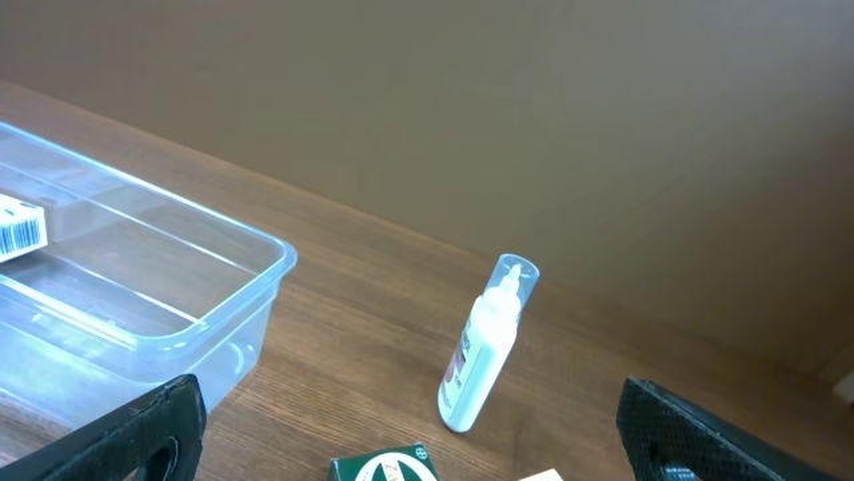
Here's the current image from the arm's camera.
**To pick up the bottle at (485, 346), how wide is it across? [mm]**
Approx. 35 mm

